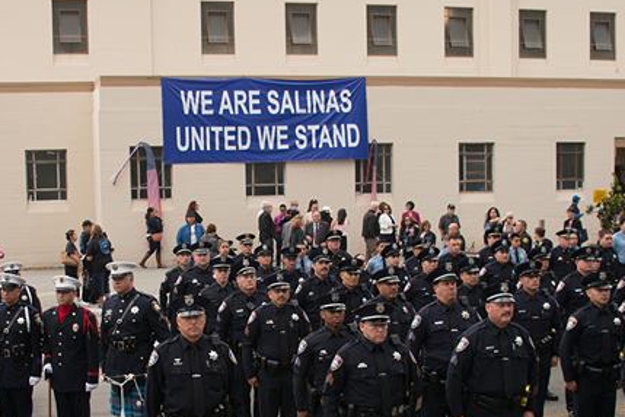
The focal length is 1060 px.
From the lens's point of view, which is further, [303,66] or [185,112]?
[303,66]

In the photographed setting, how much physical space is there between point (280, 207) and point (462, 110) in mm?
7586

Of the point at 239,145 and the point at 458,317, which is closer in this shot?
the point at 458,317

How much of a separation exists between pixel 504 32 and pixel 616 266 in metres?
22.9

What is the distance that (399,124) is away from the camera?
34.3 meters

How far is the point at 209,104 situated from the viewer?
31.0 meters

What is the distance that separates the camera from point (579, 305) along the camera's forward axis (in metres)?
14.4

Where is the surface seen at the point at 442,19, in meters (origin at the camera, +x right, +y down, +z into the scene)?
(4.82, -7.02, 40.79)

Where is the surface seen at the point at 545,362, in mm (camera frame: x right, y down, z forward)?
(2851, 1889, 13103)

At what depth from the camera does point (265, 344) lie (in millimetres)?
11234

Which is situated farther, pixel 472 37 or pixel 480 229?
pixel 472 37

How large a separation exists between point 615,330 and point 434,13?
31.2m

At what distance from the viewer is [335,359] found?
8.69 metres

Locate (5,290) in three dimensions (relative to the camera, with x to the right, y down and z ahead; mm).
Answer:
(-3466, 923, 11778)

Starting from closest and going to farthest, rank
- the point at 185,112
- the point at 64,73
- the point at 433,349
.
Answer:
the point at 433,349 < the point at 185,112 < the point at 64,73

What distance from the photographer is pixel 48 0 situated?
3617 centimetres

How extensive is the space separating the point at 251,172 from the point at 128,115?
4121mm

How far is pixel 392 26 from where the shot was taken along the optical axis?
1584 inches

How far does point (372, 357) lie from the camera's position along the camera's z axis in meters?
8.60

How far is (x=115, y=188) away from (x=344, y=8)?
504 inches

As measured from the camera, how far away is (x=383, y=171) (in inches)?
1347

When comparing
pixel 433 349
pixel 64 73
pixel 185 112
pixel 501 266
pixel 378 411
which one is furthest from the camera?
pixel 64 73

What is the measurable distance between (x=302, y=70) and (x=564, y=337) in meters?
28.9
